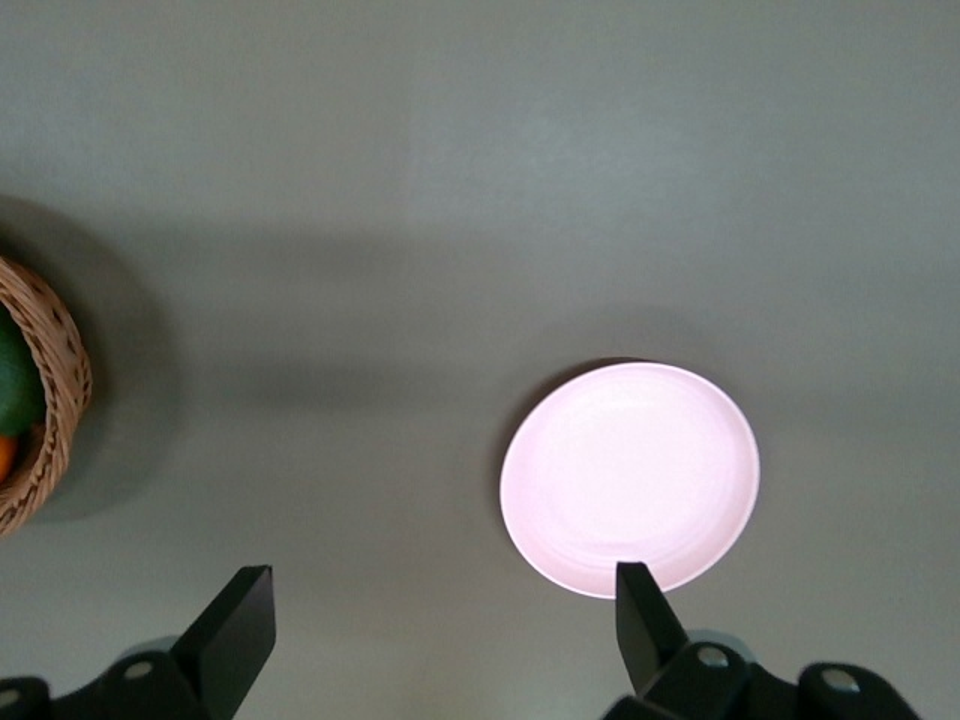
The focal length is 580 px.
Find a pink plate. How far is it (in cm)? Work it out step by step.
Position in the image: (632, 465)
Edges: (501, 497), (758, 459)
Apparent size = √((758 - 501)² + (497 - 459)²) = 260 px
Physical size ≈ 19.7 cm
Distance from the camera = focal length × physical size / apparent size = 580 × 19.7 / 260 = 43.9 cm
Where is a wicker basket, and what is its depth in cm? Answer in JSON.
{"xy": [38, 311], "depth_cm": 34.7}
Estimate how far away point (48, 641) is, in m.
0.483
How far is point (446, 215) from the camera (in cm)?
40.7
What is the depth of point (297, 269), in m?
0.413
